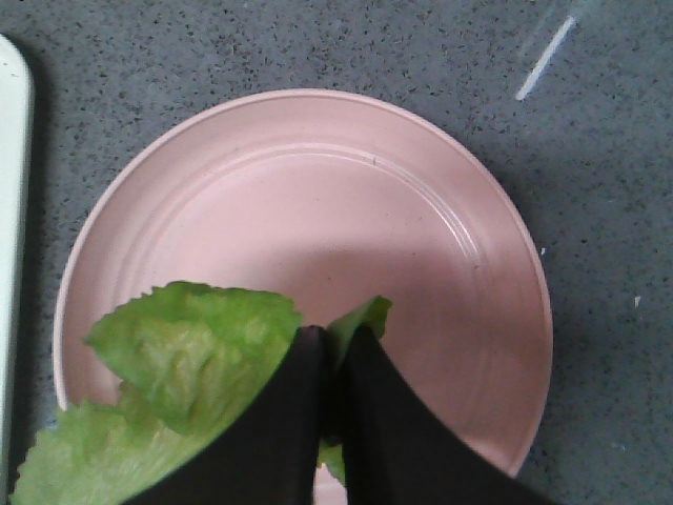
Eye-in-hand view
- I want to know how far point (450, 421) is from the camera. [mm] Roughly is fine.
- ~224mm
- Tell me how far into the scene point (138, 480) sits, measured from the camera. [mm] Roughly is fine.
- ~148mm
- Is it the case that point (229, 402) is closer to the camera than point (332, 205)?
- yes
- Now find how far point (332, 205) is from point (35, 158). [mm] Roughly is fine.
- ~143mm
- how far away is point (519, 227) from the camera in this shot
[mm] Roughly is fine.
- ~222mm
